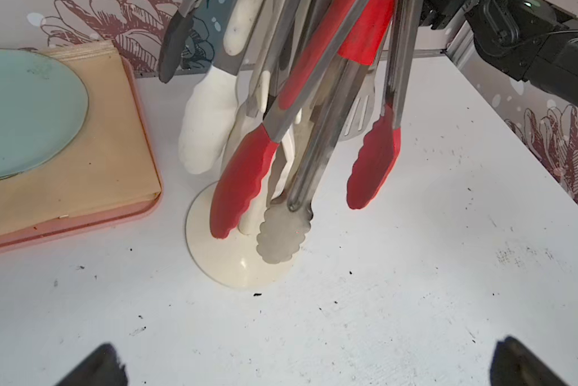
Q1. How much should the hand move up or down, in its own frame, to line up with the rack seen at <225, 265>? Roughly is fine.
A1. 22 centimetres down

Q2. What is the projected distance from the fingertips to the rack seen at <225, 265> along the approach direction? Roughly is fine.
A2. 26 centimetres

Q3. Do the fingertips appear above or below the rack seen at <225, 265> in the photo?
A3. below

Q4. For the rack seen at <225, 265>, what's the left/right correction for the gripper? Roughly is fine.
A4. 8 centimetres left

